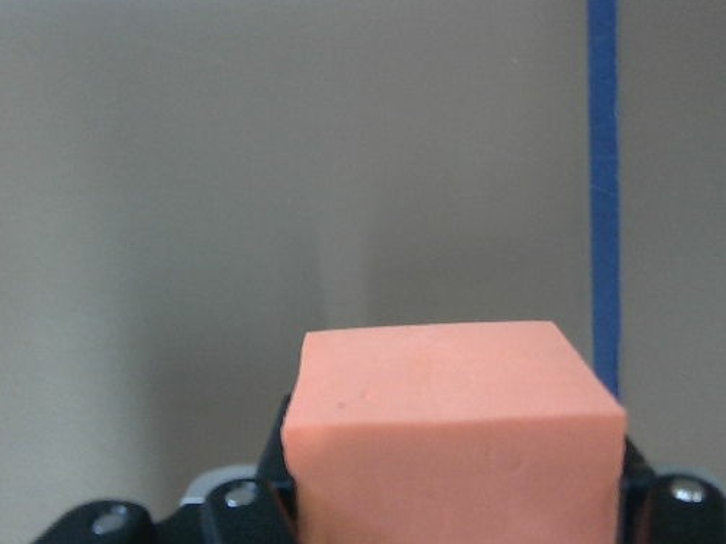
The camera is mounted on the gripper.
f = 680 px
1. The surface at (365, 485): more than 20 centimeters from the lens or not? Answer yes or no.
no
2. How far off is the surface at (360, 240) from whoever took this picture, in centimetres?
about 22.7 centimeters
3. How far away does the surface at (546, 176) sit from the point where this was shot, in centimetres?
about 22.3 centimeters
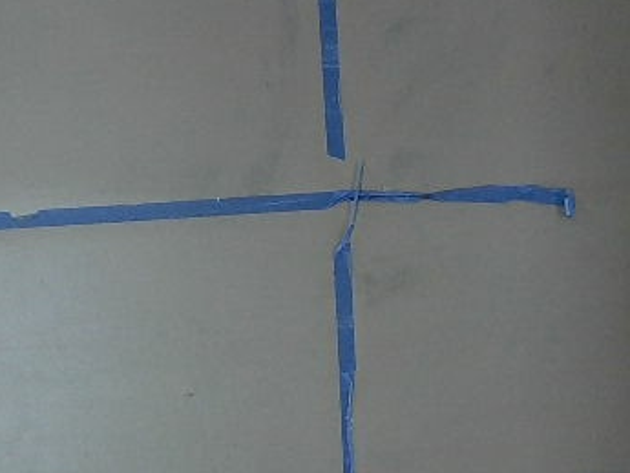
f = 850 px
4. The surface at (612, 302): more than 100 centimeters from the lens or not? Answer yes or no.
no
5. How far off is the surface at (353, 227) from whoever took this picture, in centimetres?
about 49.1 centimeters
6. How far away does the surface at (205, 349) sit from the point where this was shot, in centimetres?
about 49.3 centimeters
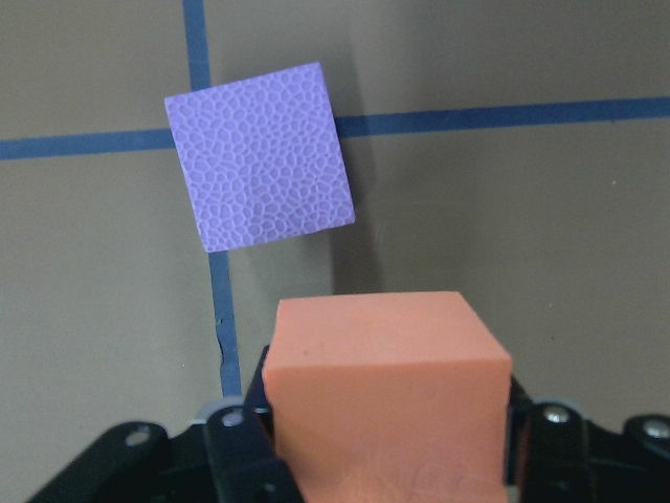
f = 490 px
7. The surface at (121, 69): more than 42 centimeters from the lens or not? Answer yes or no.
no
8. How far off is the surface at (416, 36) from whoever took this picture, in centimetres?
about 22.9 centimeters
9. How far away does the surface at (221, 137) sit from the point where this was shot, in centimetres?
about 17.5 centimeters
